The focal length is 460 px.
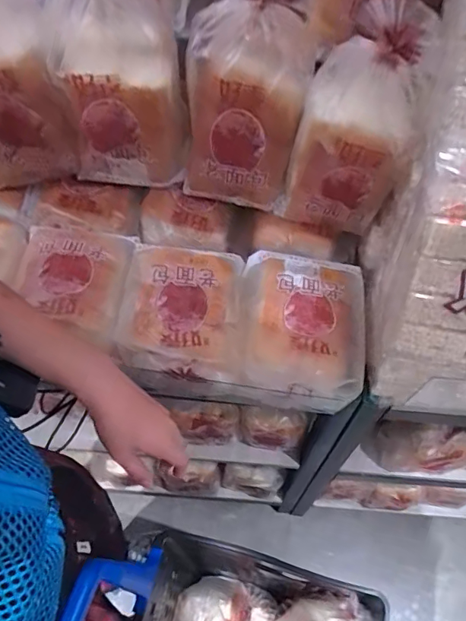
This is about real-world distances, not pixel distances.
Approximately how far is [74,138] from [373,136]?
0.368m

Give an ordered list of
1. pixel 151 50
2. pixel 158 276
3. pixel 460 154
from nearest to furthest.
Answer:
pixel 460 154
pixel 151 50
pixel 158 276

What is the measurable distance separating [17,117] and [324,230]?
1.298ft

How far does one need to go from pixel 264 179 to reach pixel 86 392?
36.5cm

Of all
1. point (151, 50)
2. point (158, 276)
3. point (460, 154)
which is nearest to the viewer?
point (460, 154)

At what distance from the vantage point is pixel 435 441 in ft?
2.483

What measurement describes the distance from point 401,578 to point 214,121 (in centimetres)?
128.2

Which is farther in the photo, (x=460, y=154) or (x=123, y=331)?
(x=123, y=331)

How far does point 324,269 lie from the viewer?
25.60 inches

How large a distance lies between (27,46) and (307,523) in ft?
4.254

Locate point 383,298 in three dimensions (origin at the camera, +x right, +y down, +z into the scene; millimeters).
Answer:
(181, -5, 544)

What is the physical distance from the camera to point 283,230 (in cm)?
68.6

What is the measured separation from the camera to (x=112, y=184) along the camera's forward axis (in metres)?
0.708

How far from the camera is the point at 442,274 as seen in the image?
1.565 feet

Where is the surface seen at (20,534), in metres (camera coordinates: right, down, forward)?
(-0.152, 0.166, 0.312)

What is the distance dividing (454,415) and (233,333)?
0.360 m

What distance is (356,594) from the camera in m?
0.773

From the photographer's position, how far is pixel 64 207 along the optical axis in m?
0.688

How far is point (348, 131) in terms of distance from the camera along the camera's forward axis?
0.557m

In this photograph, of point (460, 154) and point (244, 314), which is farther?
point (244, 314)

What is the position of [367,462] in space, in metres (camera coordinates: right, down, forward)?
(0.289, 0.331, 0.905)

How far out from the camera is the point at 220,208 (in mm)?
711

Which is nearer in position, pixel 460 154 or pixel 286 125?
pixel 460 154
